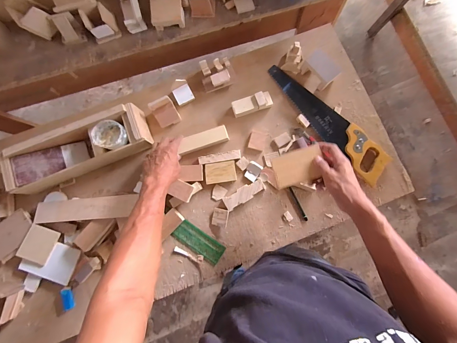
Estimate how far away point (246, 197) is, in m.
0.618
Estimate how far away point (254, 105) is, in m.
0.647
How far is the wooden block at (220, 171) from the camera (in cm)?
63.3
